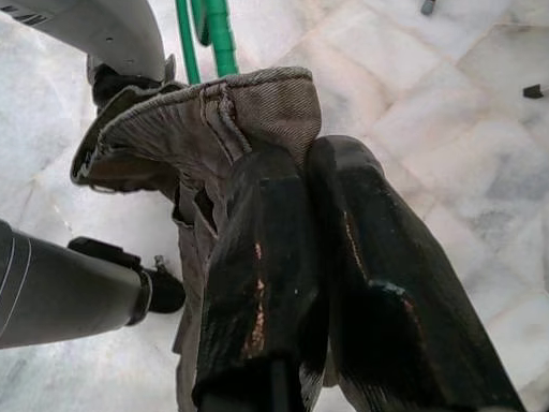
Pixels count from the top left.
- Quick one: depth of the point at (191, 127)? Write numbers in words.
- ten centimetres
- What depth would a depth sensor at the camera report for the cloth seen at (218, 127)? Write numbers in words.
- nine centimetres
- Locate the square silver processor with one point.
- not visible
